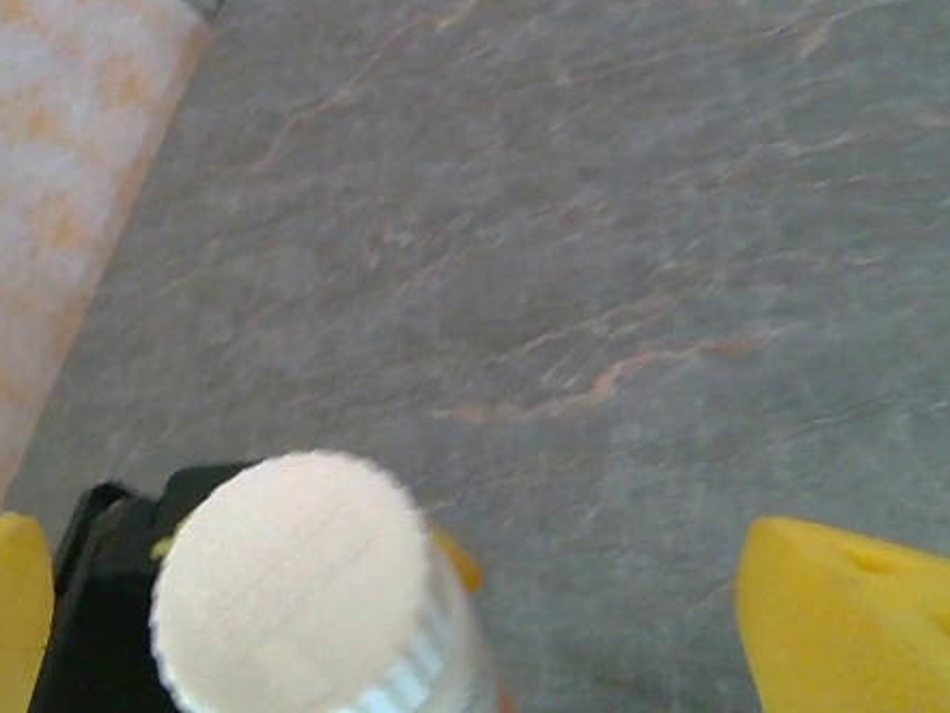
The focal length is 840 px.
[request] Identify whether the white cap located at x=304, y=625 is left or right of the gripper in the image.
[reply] left
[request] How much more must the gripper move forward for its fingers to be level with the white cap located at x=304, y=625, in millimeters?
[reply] 11 millimeters
